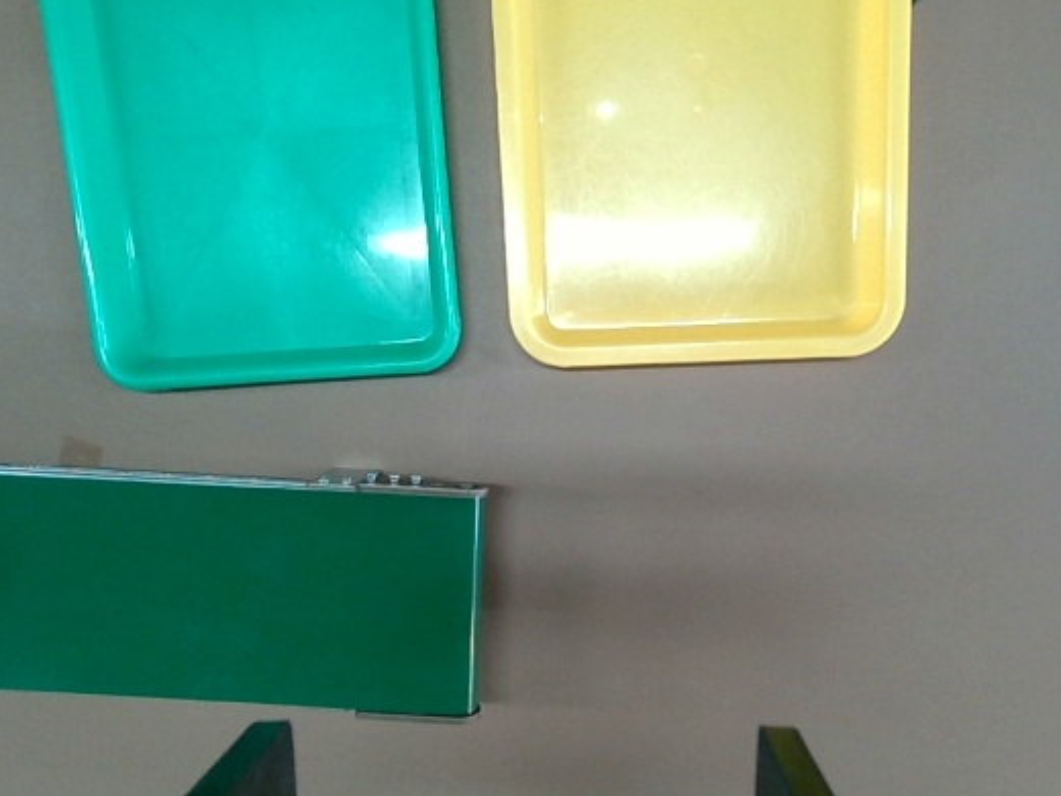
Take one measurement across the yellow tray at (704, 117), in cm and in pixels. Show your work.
Real size ≈ 26.5 cm
Edge pixels: (502, 166), (906, 166)
Size in the image = 906 - 502 = 404 px
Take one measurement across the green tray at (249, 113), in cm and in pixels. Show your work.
Real size ≈ 24.9 cm
Edge pixels: (70, 182), (442, 152)
Size in the image = sqrt((442 - 70)^2 + (182 - 152)^2) = 373 px
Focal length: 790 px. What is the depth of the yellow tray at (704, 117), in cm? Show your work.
Depth = focal length * real size / size in the image = 790 * 26.5 / 404 = 51.8 cm
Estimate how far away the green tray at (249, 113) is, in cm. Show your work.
Depth = focal length * real size / size in the image = 790 * 24.9 / 373 = 52.7 cm
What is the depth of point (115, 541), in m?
0.51
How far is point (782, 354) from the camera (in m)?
0.53
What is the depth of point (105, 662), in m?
0.52
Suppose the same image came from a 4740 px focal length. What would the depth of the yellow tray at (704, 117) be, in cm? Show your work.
Depth = focal length * real size / size in the image = 4740 * 26.5 / 404 = 310.9 cm
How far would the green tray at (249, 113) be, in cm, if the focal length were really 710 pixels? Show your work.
Depth = focal length * real size / size in the image = 710 * 24.9 / 373 = 47.4 cm
